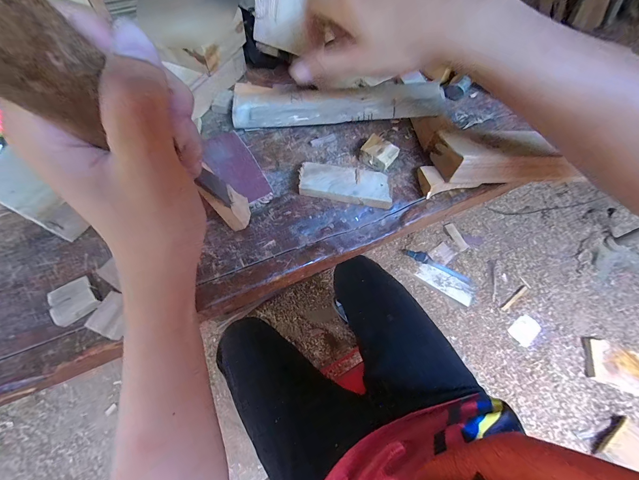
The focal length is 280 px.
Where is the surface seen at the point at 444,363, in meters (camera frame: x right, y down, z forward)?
(0.228, 0.225, 0.507)

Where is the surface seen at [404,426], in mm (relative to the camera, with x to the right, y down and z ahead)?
(127, 280, 419)

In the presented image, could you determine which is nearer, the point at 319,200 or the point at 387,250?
the point at 319,200

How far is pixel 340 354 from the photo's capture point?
3.579 ft

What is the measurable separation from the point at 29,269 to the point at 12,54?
0.905 feet

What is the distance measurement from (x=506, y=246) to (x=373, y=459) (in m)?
1.32

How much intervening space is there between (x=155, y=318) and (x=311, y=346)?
3.271ft

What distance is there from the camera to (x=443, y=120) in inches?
13.08

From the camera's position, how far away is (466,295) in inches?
48.76

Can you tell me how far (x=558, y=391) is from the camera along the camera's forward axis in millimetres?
1126

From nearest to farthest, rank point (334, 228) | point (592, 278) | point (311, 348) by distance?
1. point (334, 228)
2. point (311, 348)
3. point (592, 278)

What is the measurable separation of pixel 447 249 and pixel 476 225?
0.875 feet

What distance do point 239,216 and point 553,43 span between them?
0.28m

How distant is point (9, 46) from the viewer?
74 mm

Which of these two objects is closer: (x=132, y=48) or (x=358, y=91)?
(x=132, y=48)

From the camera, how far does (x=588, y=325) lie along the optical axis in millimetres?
1265

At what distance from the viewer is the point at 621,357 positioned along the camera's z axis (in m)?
1.21

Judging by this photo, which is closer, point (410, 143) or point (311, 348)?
point (410, 143)

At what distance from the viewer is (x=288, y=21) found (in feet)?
1.15

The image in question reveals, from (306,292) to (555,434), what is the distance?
1.10 meters

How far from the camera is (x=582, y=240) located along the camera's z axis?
1441mm

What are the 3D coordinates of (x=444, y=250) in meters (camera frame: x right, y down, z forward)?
(0.574, 0.046, 1.280)

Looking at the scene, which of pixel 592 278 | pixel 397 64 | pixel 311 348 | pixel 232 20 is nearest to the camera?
pixel 397 64
